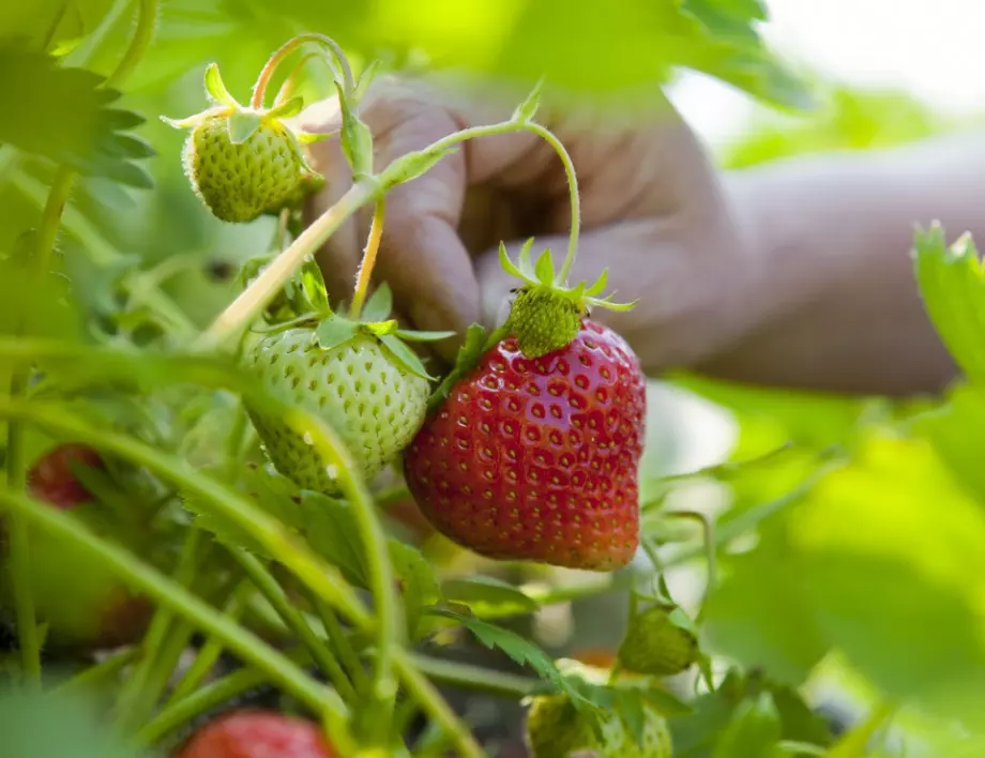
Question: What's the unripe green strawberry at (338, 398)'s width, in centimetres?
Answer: Somewhere near 3 cm.

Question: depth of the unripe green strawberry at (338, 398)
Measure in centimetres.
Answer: It's roughly 27 cm from the lens.

